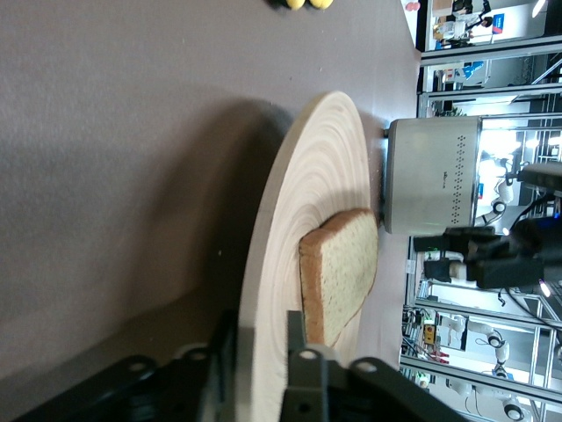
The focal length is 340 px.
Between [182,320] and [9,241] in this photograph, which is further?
[182,320]

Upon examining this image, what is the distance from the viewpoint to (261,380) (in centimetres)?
17.4

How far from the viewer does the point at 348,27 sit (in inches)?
16.75

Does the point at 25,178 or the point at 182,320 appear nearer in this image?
the point at 25,178

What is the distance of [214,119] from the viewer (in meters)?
0.20

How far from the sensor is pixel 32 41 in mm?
108

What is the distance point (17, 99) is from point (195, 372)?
102mm

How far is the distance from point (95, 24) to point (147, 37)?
1.01 inches

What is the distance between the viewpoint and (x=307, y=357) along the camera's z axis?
117 millimetres

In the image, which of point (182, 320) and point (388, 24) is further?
point (388, 24)

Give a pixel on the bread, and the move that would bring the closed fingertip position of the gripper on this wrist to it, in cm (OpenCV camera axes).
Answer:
(338, 272), offset (5.8, -1.2, 13.1)

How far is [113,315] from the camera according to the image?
0.14 meters

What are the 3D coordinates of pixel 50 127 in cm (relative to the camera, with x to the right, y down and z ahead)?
(-8.0, -3.0, 11.5)

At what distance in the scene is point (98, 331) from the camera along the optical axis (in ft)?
0.45

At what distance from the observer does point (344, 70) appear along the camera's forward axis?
0.42 meters

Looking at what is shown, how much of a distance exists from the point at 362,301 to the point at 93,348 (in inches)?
11.81

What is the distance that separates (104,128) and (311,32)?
0.820ft

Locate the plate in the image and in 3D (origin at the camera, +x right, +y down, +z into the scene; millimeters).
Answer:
(299,202), at (11, -9, 240)

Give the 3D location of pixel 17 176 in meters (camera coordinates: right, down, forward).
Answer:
(-0.085, -0.012, 0.107)
